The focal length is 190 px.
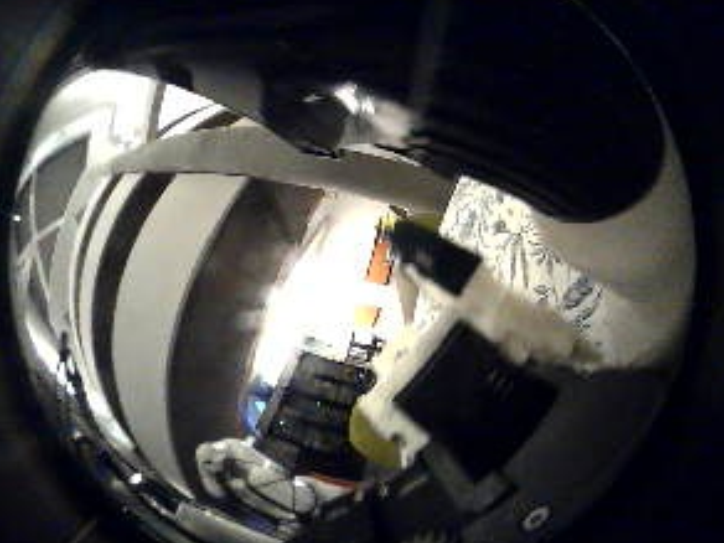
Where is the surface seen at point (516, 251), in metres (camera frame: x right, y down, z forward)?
(0.260, -0.029, 0.263)

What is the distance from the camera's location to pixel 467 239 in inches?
17.83

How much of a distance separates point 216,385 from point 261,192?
8.787ft

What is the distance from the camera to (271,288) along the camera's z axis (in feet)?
9.62

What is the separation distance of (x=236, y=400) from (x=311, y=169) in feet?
12.35

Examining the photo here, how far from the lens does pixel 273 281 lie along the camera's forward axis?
2.94m

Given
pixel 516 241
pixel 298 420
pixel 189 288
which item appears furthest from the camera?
pixel 298 420

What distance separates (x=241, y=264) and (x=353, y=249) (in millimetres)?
3518

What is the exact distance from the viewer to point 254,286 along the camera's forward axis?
241.8cm

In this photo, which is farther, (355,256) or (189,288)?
(355,256)

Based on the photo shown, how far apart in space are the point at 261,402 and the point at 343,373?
1.89 metres

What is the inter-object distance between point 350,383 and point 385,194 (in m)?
3.76

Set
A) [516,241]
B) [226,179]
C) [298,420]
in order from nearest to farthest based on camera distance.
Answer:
1. [516,241]
2. [226,179]
3. [298,420]

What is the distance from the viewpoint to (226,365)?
2.15 meters

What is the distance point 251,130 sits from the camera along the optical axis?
1.39 metres

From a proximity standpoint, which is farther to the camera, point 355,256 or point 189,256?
point 355,256

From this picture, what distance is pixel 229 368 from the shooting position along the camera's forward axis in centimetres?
222.0

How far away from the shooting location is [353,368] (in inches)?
154.99

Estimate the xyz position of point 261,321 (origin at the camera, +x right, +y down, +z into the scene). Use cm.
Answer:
(-167.3, 85.7, 290.5)

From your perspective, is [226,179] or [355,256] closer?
[226,179]

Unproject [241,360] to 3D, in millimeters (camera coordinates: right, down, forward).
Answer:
(-1890, 1461, 2537)

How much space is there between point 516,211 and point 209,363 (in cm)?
289.5

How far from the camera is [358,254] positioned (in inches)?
207.22
